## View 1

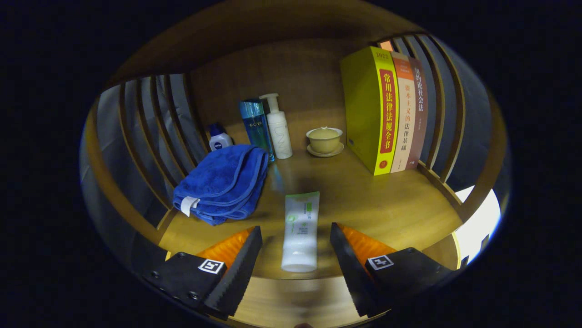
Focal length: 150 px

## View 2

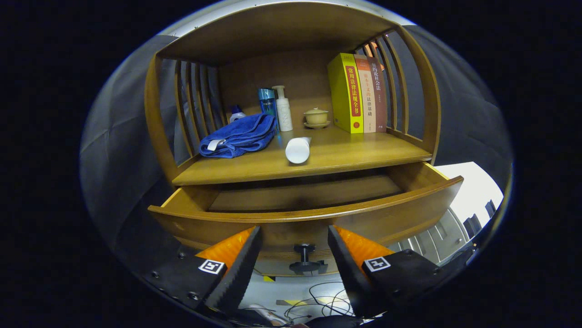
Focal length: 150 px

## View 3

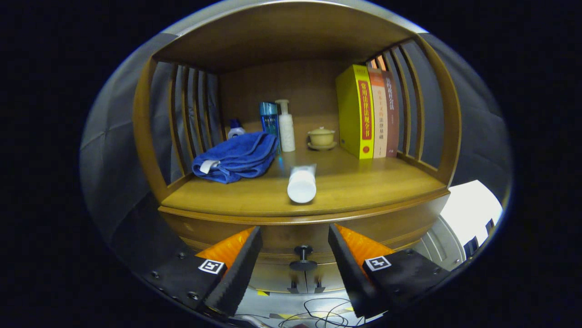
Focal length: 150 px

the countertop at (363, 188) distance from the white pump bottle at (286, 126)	0.354 m
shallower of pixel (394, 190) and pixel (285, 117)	pixel (394, 190)
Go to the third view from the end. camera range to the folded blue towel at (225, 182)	0.233 m
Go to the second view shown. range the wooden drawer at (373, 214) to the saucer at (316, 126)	0.406 m
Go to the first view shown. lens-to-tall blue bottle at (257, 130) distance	0.348 m
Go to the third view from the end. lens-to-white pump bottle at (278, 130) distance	0.377 m
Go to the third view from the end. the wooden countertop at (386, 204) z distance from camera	0.200 m
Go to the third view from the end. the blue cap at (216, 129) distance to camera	0.370 m
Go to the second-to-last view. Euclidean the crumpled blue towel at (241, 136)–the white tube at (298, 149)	0.167 m
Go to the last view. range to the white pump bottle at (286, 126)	0.474 m
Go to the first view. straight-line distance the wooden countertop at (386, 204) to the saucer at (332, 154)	0.198 m
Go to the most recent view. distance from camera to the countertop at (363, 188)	0.214 m
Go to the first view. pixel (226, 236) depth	0.195 m
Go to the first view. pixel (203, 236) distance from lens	0.195 m
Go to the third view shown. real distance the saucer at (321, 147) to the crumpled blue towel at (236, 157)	0.266 m
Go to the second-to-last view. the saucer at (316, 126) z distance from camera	0.482 m
